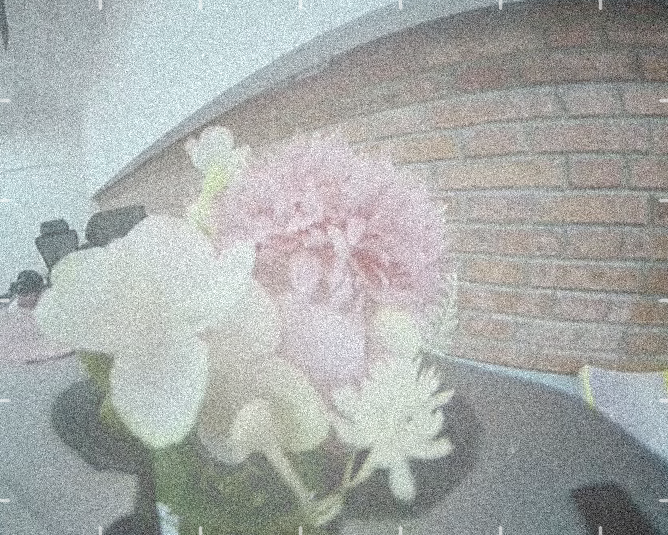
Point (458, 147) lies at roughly 42 cm from the camera.
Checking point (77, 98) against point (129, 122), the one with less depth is point (129, 122).
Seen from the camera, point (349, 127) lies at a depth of 50 cm.
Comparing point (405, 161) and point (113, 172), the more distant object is point (113, 172).
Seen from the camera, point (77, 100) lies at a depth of 178 cm.
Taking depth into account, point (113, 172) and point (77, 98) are 282 cm apart.
